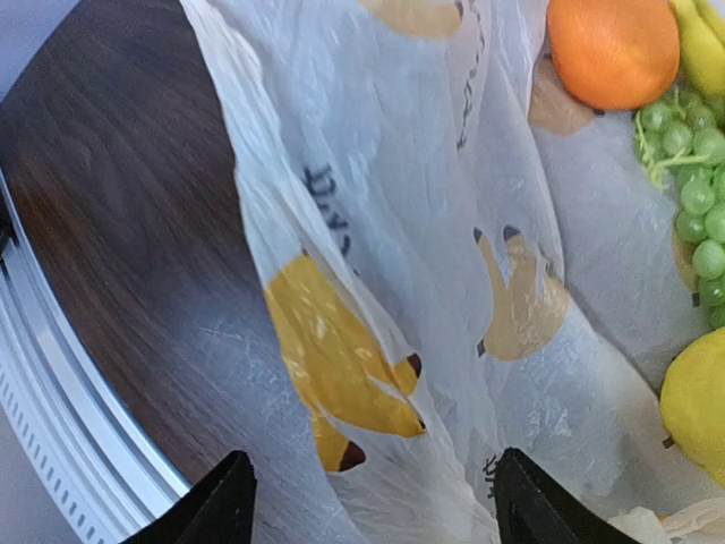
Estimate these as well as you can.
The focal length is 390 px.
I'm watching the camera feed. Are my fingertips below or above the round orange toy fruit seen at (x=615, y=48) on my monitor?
below
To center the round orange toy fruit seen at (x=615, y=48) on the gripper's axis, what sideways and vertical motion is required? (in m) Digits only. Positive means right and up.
0.110, 0.127
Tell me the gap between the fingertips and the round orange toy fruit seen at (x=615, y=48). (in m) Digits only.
0.193
